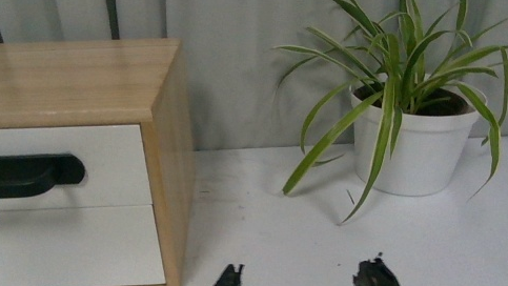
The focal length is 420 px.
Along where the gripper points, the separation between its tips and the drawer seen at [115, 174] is 23.2 cm.
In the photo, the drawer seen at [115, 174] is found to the left of the gripper.
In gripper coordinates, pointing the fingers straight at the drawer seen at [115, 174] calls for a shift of 12.0 cm to the left and 10.5 cm down.
